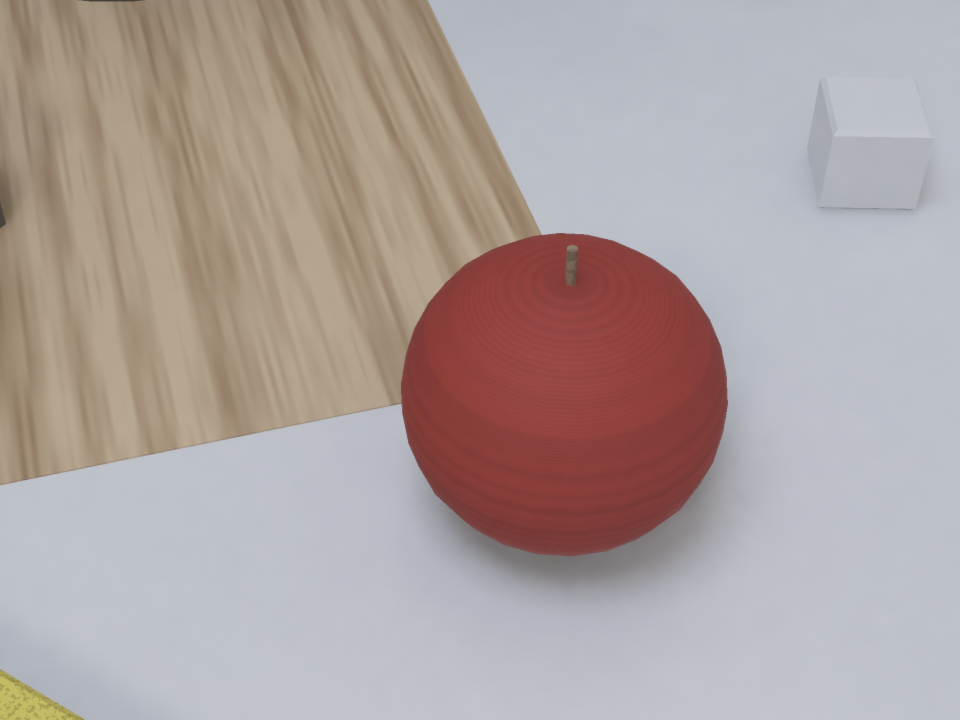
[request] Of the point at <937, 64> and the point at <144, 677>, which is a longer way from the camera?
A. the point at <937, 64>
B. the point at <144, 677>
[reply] A.
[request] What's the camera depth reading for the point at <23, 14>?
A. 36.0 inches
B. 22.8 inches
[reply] B.
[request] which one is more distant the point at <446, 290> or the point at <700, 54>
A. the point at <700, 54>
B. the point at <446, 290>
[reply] A.
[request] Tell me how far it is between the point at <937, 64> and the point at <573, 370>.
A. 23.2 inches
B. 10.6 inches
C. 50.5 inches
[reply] B.
